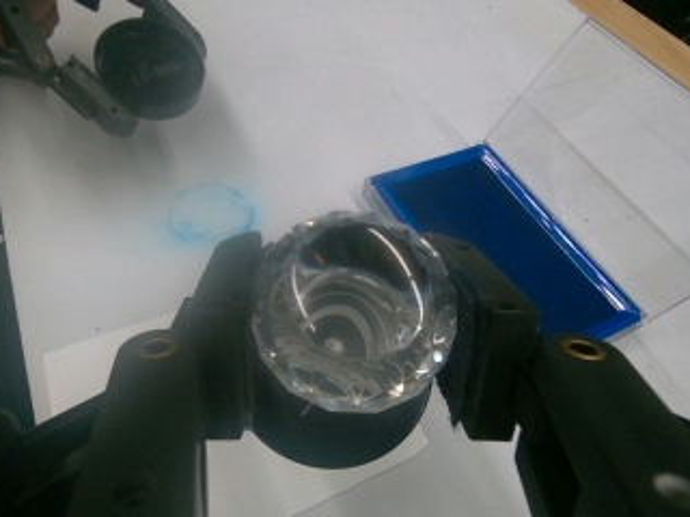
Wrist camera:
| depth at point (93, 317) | 21.6cm |
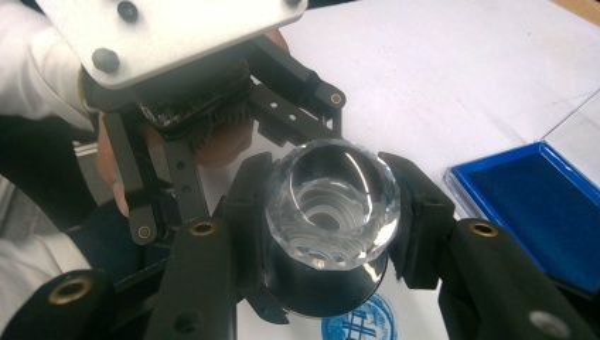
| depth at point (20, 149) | 30.3cm |
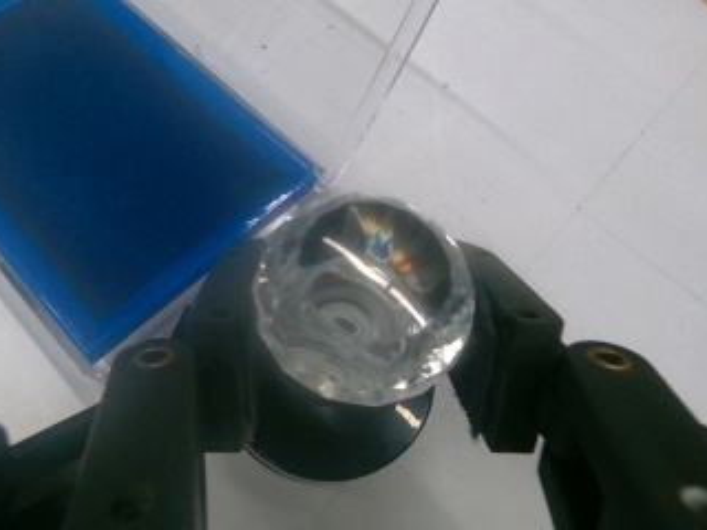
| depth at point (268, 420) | 8.5cm |
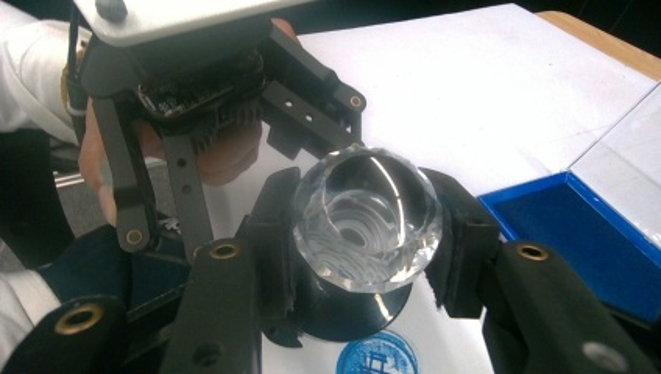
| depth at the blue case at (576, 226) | 22.5cm |
